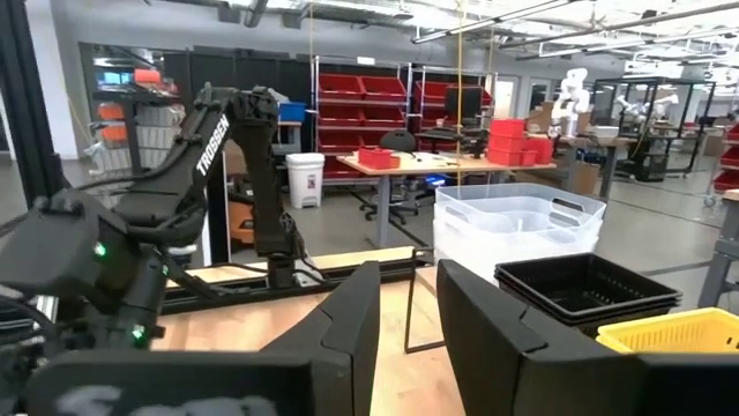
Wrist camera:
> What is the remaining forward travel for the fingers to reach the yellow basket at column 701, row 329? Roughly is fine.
18 centimeters ahead.
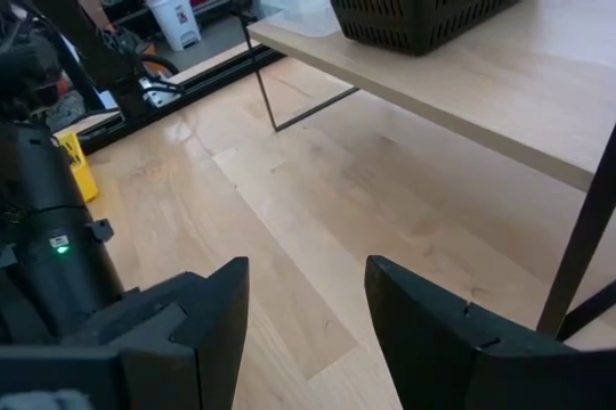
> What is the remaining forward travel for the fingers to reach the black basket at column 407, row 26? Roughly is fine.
18 centimeters ahead.
